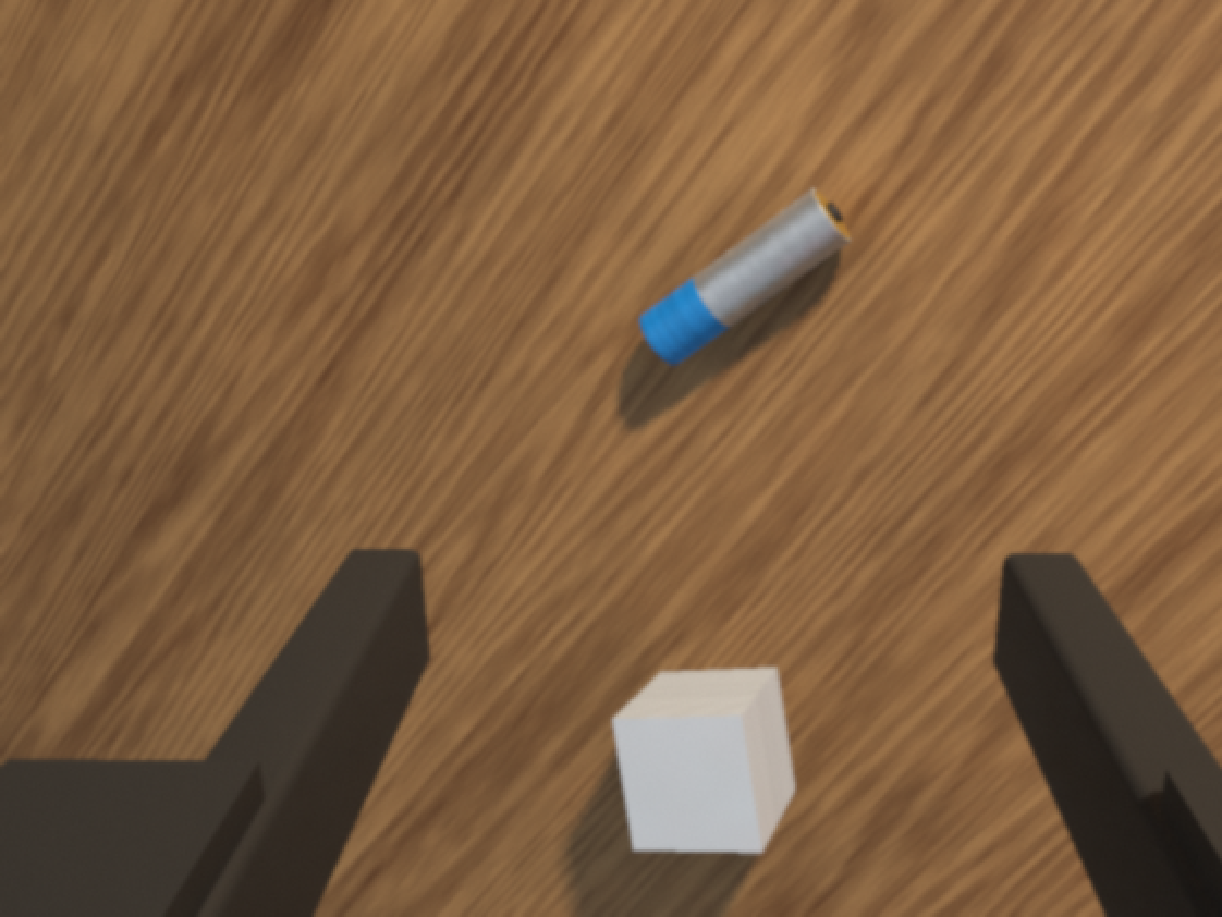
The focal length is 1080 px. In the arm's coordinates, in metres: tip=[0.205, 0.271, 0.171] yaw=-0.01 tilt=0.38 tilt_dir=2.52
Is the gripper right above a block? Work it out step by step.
Block: at (704, 761)
Going straight down, the gripper lands at: (893, 434)
Gap right in the picture ≈ -0.034 m
Gap up in the picture ≈ -0.069 m
Picture right, in the arm's axes = (cos(yaw), sin(yaw)) = (cos(-0.01), sin(-0.01)) = (1.000, -0.010)
Picture up, in the arm's axes = (-sin(yaw), cos(yaw)) = (0.010, 1.000)
Move = gap right × picture right + gap up × picture up = -0.034 × (1.000, -0.010) + (-0.069) × (0.010, 1.000) = (-0.035, -0.069) m
Goal = tip + move = (0.205, 0.271) + (-0.035, -0.069) = (0.170, 0.202) m
Distance to move = √((-0.035)² + (-0.069)²) = 0.077 m
Lined up (within 0.02 m)? 0.077 ≥ 0.02, so no
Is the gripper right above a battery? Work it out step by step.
Battery: at (746, 277)
Going straight down, the gripper lands at: (893, 434)
Gap right in the picture ≈ -0.030 m
Gap up in the picture ≈ 0.035 m
Picture right, in the arm's axes = (cos(yaw), sin(yaw)) = (cos(-0.01), sin(-0.01)) = (1.000, -0.010)
Picture up, in the arm's axes = (-sin(yaw), cos(yaw)) = (0.010, 1.000)
Move = gap right × picture right + gap up × picture up = -0.030 × (1.000, -0.010) + 0.035 × (0.010, 1.000) = (-0.030, 0.035) m
Goal = tip + move = (0.205, 0.271) + (-0.030, 0.035) = (0.175, 0.306) m
Distance to move = √((-0.030)² + 0.035²) = 0.046 m
Lined up (within 0.02 m)? 0.046 ≥ 0.02, so no
